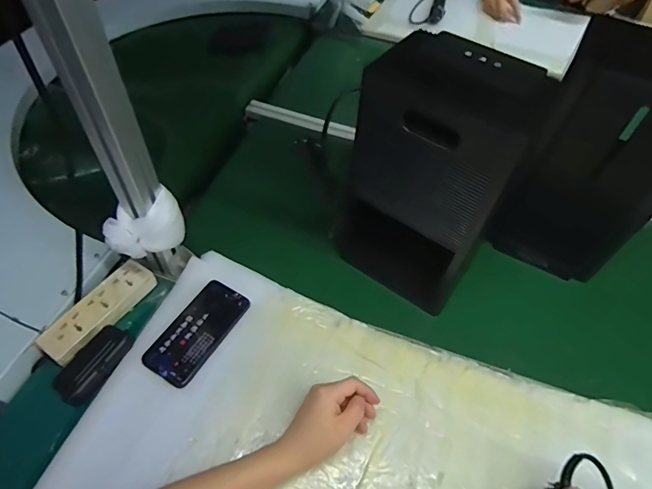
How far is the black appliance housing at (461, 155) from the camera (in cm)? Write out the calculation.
Edges: (481, 45), (360, 271)
True size across the view ≈ 35.4 cm
Size in the image = √((481 − 360)² + (271 − 45)²) = 256 px
Focal length ≈ 440 px
Distance = focal length × true size ÷ size in the image = 440 × 35.4 ÷ 256 = 60.8 cm
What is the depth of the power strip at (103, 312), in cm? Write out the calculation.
Edges: (46, 354), (148, 269)
True size across the view ≈ 19.2 cm
Size in the image = √((148 − 46)² + (354 − 269)²) = 133 px
Distance = focal length × true size ÷ size in the image = 440 × 19.2 ÷ 133 = 63.5 cm
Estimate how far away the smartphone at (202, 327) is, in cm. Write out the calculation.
Edges: (230, 288), (159, 376)
True size across the view ≈ 16.2 cm
Size in the image = √((230 − 159)² + (376 − 288)²) = 113 px
Distance = focal length × true size ÷ size in the image = 440 × 16.2 ÷ 113 = 63.1 cm
